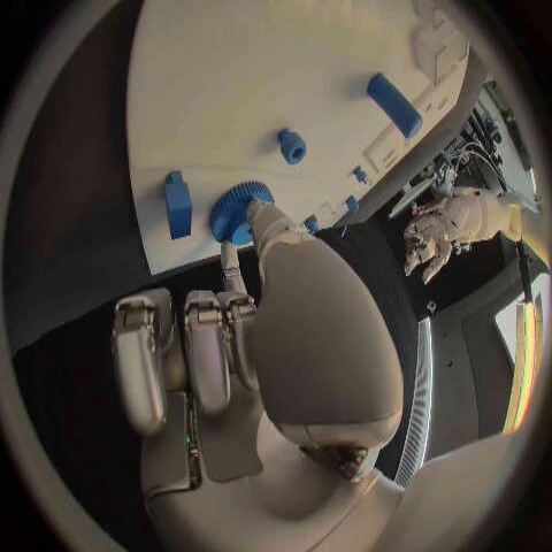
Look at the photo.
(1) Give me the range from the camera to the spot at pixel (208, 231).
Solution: Looks like 133 millimeters.
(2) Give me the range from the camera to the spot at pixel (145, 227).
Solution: Looks like 86 millimeters.
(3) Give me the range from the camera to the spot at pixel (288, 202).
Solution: Looks like 170 millimeters.
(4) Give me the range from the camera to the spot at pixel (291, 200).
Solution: Looks like 169 millimeters.
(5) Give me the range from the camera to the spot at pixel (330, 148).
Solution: Looks like 110 millimeters.
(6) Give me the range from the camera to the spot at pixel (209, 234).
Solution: Looks like 137 millimeters.
